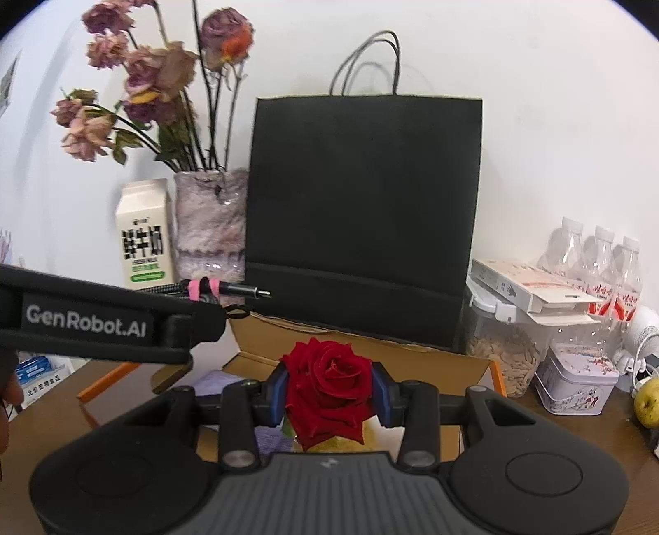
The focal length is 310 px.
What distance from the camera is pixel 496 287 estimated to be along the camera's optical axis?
305 millimetres

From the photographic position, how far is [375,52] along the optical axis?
0.319 meters

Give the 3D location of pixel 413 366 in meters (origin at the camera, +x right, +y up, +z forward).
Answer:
(0.086, -0.073, 0.307)

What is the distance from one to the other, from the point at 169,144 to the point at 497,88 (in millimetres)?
443

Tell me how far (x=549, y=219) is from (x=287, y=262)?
1.175 feet

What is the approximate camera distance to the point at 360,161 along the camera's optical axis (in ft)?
0.930

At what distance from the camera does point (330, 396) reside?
0.400 ft

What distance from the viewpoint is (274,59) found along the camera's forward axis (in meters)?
0.355

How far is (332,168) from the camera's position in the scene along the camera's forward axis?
296mm

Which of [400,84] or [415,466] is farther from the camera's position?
[400,84]

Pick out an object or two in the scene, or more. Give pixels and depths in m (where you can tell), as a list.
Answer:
- tin (577,383): 0.261 m
- jar (507,354): 0.302 m
- pear (649,401)

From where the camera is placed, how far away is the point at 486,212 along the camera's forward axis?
1.188ft

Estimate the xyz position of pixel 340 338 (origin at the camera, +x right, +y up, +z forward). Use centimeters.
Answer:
(1.0, -4.5, 32.9)

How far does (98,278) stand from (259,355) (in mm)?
597

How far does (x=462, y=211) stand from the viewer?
0.855 ft

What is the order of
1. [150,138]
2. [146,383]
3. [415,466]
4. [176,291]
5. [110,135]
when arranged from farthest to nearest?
[150,138], [110,135], [146,383], [176,291], [415,466]

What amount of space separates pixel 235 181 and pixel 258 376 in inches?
9.22

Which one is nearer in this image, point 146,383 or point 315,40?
point 146,383
